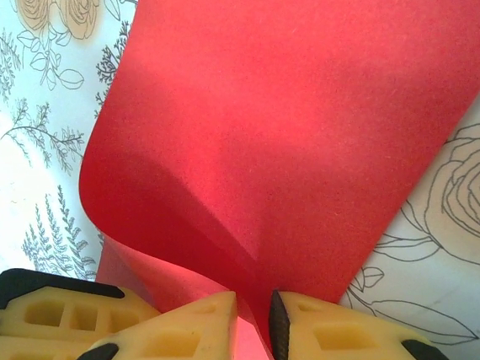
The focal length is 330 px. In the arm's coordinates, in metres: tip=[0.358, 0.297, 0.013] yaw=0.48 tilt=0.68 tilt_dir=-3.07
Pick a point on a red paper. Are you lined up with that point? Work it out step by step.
Red paper: at (278, 112)
Spot straight below the gripper: (262, 302)
Offset right in the image ~ 0.007 m
Offset up in the image ~ 0.054 m
Image right, in the arm's axes = (cos(yaw), sin(yaw)) = (cos(0.48), sin(0.48)) = (0.887, 0.462)
Image up, in the arm's axes = (-sin(yaw), cos(yaw)) = (-0.462, 0.887)
Move = offset right * image right + offset up * image up = 0.007 * (0.887, 0.462) + 0.054 * (-0.462, 0.887) = (-0.019, 0.051) m
Goal = tip + move = (0.358, 0.297) + (-0.019, 0.051) = (0.339, 0.348) m
Length of the move = sqrt((-0.019)**2 + 0.051**2) = 0.054 m
Lined up (within 0.02 m)? 0.054 >= 0.02, so no
